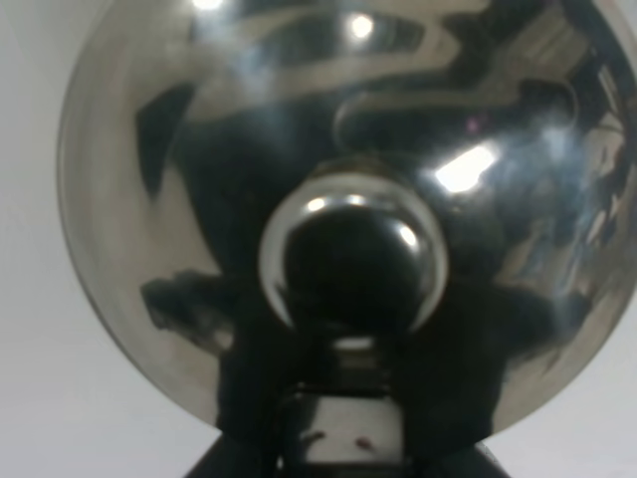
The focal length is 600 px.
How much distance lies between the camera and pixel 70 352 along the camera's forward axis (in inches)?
11.16

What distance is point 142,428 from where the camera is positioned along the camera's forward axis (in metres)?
0.284

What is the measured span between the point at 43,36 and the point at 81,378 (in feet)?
0.507

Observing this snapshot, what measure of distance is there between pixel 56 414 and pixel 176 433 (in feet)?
0.191

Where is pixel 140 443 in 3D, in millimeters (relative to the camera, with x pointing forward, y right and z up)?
(285, -83, -97)

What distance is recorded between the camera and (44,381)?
0.286 metres

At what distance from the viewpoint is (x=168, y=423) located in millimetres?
283

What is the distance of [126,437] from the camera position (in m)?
0.286

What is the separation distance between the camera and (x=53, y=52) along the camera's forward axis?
265 mm

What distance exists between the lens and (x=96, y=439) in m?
0.288

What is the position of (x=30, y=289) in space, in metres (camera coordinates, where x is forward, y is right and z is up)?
(0.281, -0.132, -0.024)

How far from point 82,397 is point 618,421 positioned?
0.274m

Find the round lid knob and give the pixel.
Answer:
(348, 259)

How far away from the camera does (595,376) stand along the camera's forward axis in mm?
305
